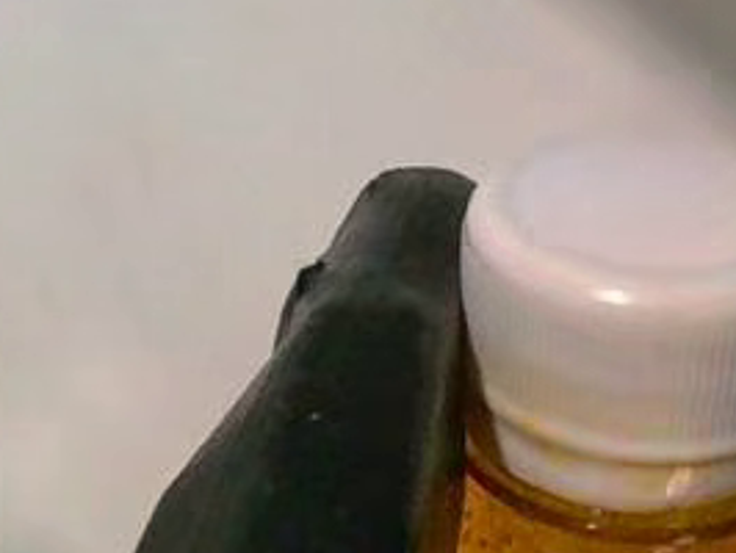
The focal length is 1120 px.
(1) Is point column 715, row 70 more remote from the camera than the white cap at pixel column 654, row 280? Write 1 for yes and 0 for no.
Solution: 1
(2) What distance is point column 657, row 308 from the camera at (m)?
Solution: The camera is 0.07 m from point column 657, row 308.
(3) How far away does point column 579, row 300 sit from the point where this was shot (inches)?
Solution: 3 in or so.
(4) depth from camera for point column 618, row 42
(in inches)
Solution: Estimated at 5 in.
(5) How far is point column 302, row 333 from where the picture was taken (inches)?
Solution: It's roughly 3 in from the lens.
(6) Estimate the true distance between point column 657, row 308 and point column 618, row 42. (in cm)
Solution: Around 7 cm, point to point.
